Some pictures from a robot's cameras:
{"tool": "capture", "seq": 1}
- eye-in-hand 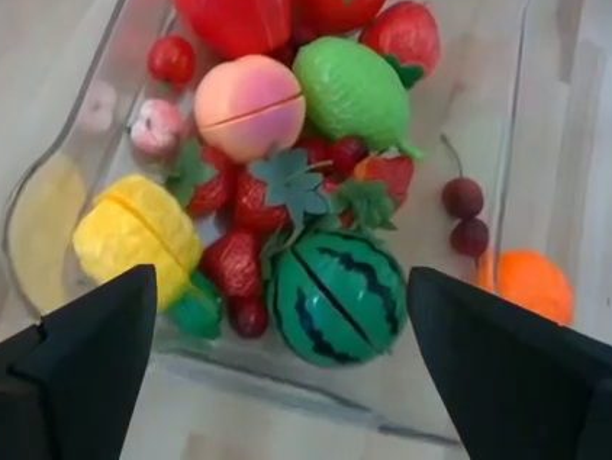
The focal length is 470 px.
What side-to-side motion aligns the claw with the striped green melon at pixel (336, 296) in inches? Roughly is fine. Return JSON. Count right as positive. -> {"right_in": 1}
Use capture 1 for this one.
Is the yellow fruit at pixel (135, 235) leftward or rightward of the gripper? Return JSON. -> {"answer": "left"}
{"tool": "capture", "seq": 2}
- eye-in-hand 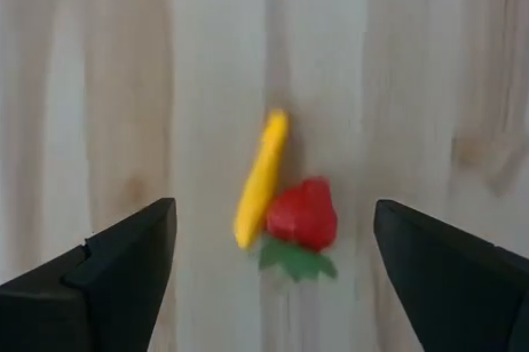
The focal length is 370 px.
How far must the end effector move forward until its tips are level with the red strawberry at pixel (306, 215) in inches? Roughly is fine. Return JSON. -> {"answer_in": 2}
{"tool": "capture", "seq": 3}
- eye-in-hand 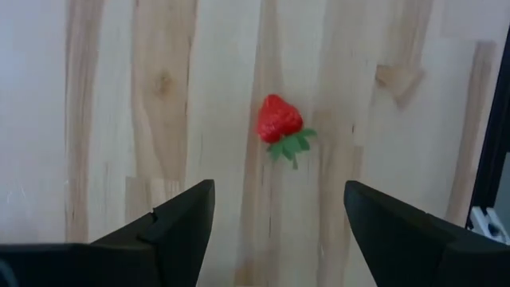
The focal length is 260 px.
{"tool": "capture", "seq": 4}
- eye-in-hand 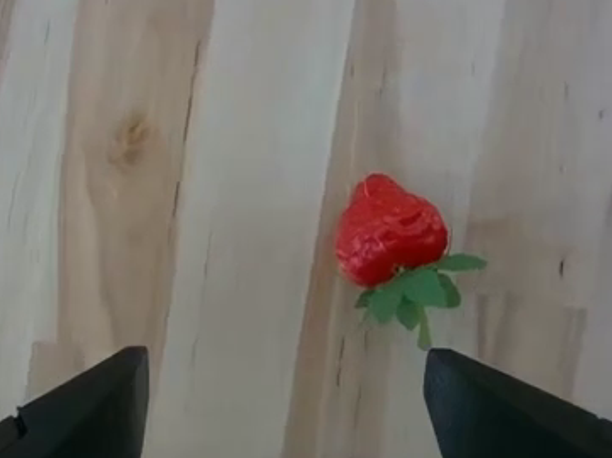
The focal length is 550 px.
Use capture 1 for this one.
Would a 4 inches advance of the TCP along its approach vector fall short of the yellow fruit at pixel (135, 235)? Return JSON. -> {"answer": false}
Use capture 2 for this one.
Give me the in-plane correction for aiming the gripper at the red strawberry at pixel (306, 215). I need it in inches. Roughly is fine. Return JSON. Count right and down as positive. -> {"right_in": 1, "down_in": 1}
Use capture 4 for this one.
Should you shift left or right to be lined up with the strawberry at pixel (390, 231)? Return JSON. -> {"answer": "right"}
